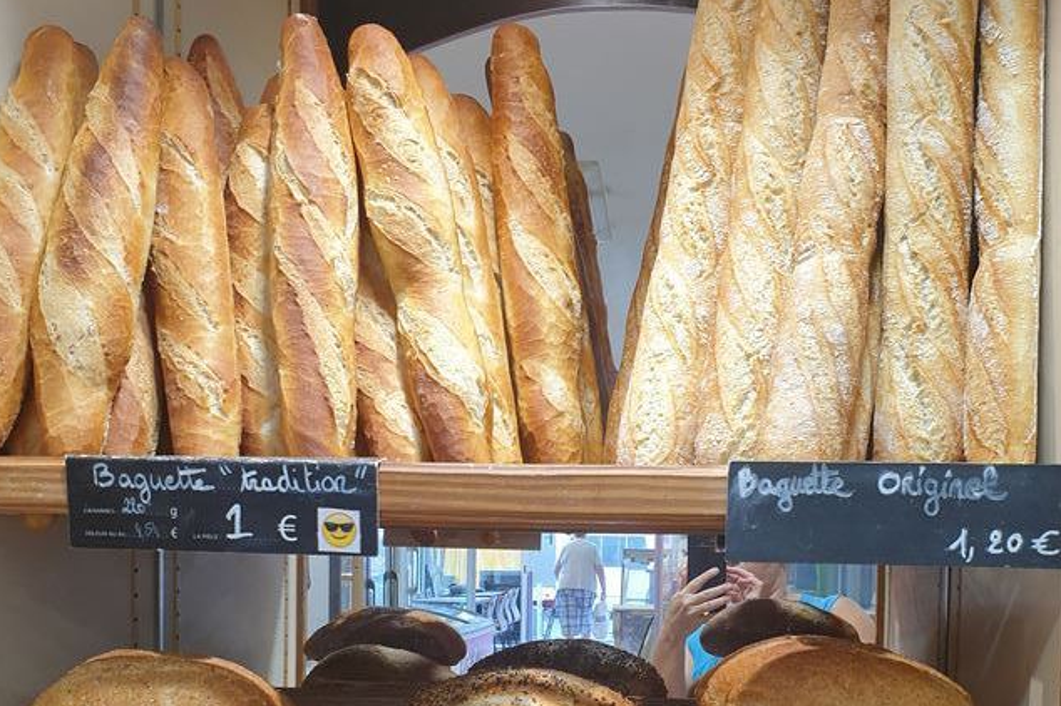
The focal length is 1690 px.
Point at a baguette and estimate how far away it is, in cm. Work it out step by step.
Position in the image: (312, 248)
Endpoints: (302, 14), (318, 455)
Apparent size = √((318 − 302)² + (455 − 14)²) = 441 px
True size ≈ 41.3 cm
Depth = focal length × true size ÷ apparent size = 1690 × 41.3 ÷ 441 = 158.3 cm
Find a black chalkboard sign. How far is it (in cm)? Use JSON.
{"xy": [901, 512], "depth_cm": 138.9}
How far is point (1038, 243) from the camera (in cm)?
148.9
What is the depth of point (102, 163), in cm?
156.8
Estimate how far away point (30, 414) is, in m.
1.572
